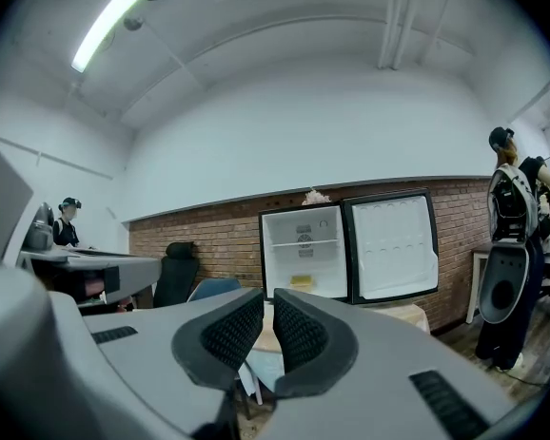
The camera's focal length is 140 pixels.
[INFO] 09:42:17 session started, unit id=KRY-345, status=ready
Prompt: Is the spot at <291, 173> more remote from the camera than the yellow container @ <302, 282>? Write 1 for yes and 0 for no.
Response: 1

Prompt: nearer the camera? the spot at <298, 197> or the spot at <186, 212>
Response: The spot at <298, 197>.

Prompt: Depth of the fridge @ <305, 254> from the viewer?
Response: 89.6 centimetres.

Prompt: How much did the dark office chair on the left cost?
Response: The photo can't show what the chair cost, so I can't tell.

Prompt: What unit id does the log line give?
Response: The unit id is KRY-345.

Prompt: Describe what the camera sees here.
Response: A gripper with two dark, textured fingers points into a room with white upper walls and brick lower down. An open fridge with a white interior stands ahead, with a small yellow item inside. A person is at a desk on the left, and another person wearing a cap stands on the right beside some grey and white equipment.

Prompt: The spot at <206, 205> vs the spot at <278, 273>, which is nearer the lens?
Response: The spot at <278, 273>.

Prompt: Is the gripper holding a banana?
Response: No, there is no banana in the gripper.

